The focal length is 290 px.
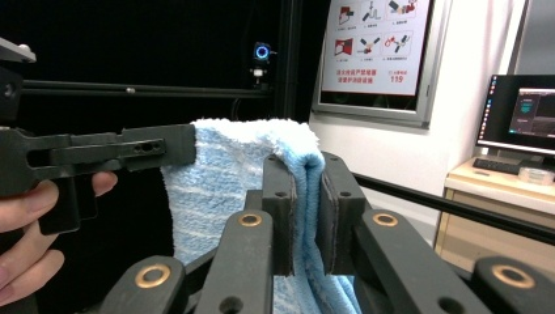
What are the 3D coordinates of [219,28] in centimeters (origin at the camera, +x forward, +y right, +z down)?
(118.6, -24.1, -53.9)

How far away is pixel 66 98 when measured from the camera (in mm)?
881

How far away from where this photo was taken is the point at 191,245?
180 millimetres

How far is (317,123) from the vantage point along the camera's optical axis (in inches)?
63.33

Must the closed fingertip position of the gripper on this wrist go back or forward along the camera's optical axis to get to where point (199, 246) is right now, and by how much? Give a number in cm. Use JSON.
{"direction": "forward", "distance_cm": 6.5}

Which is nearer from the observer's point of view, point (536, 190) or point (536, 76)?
point (536, 190)

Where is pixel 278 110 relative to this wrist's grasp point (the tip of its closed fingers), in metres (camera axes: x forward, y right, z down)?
(1.255, -0.003, -0.229)

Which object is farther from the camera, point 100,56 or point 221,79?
point 221,79

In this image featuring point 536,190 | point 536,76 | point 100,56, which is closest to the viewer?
point 100,56

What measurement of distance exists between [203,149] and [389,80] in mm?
1289

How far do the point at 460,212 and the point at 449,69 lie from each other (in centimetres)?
58.7

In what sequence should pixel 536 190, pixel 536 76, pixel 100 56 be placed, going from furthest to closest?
pixel 536 76 > pixel 536 190 > pixel 100 56

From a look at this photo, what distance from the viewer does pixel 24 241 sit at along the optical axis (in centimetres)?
14.8

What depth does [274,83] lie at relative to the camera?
4.501ft

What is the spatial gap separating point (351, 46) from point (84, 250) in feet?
4.828

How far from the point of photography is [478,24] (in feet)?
3.696

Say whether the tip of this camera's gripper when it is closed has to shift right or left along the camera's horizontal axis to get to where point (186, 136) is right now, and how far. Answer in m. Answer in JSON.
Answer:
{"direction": "left", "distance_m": 0.063}

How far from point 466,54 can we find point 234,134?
126.6 cm

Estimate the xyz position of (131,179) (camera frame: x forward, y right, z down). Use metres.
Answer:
(1.178, -0.604, 0.096)

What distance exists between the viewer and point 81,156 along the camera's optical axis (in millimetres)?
139

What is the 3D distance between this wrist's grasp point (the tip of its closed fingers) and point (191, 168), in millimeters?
85

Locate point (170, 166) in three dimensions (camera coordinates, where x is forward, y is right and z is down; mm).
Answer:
(177, -66, 6)

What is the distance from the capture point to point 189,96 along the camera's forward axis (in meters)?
1.099

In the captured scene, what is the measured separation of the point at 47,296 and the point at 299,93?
133.4cm

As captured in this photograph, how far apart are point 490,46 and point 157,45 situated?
4.750ft

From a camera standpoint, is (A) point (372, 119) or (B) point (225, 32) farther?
(A) point (372, 119)

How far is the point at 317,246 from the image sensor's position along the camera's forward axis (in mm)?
92
